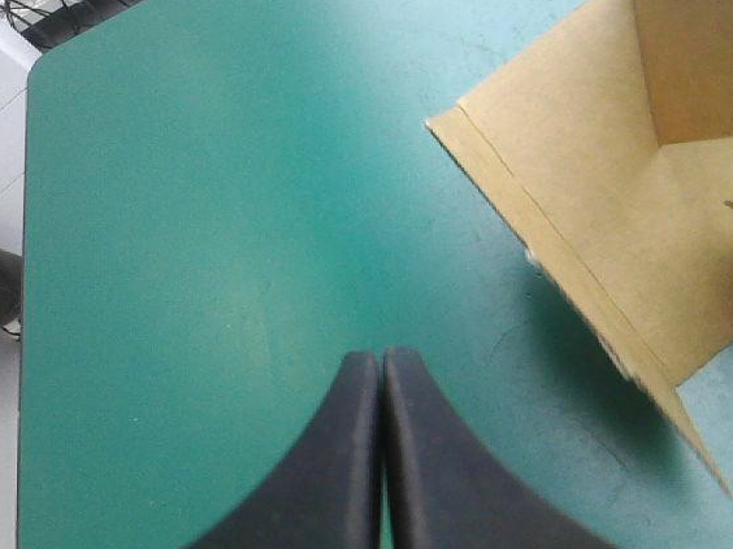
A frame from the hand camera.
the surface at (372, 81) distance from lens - 48 cm.
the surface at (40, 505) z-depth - 43 cm.
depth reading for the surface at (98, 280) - 49 cm.
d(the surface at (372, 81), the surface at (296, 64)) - 8 cm.
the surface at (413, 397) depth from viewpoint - 10 cm.
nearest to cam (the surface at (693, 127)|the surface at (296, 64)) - The surface at (693, 127).
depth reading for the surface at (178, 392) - 43 cm.
